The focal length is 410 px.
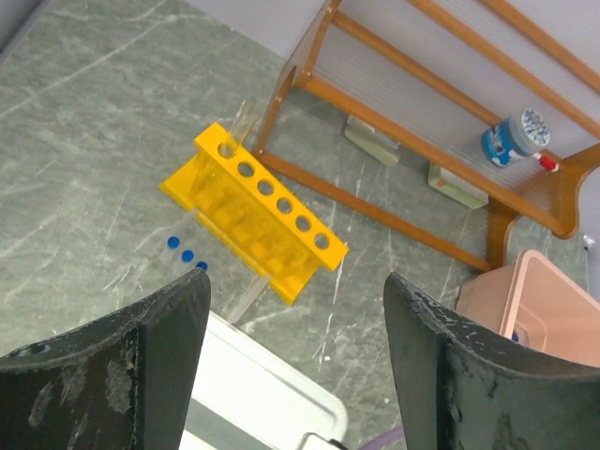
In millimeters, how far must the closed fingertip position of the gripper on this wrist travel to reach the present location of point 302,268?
421

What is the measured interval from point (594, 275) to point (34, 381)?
1127mm

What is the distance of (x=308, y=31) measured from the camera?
561 mm

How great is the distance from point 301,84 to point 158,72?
233 mm

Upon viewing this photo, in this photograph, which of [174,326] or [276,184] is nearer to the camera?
[174,326]

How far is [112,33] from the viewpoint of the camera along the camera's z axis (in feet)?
1.877

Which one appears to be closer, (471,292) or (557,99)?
(557,99)

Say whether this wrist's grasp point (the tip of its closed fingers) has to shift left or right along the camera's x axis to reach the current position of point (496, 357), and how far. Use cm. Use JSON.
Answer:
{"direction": "right", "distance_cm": 3.6}

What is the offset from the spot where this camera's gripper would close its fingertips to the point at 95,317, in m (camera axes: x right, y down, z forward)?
(-0.229, 0.085, 0.310)

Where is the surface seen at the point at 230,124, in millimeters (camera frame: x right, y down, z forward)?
(-103, -150, 607)

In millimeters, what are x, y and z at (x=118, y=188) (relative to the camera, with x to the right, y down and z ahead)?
(-226, -45, 512)

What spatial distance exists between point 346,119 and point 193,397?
1.622ft

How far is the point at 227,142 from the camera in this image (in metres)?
0.492

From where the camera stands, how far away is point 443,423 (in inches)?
3.13

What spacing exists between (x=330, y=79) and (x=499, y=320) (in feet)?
1.311

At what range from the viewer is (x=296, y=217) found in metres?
0.501

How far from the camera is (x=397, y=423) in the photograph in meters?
0.574

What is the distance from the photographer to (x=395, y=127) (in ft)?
1.722

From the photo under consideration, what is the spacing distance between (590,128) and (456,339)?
538mm

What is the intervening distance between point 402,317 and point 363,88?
48.6 cm

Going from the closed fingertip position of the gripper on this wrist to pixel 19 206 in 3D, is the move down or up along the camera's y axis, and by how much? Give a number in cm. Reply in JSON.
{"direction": "up", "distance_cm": 3.9}

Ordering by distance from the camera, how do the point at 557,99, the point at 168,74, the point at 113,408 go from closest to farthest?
1. the point at 113,408
2. the point at 557,99
3. the point at 168,74

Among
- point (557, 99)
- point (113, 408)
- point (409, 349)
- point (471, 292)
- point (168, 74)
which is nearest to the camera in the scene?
point (113, 408)

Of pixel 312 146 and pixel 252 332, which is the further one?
pixel 312 146

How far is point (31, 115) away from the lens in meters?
0.495

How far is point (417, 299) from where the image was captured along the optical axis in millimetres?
108

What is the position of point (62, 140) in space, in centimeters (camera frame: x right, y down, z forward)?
(-29.1, -10.4, 50.2)
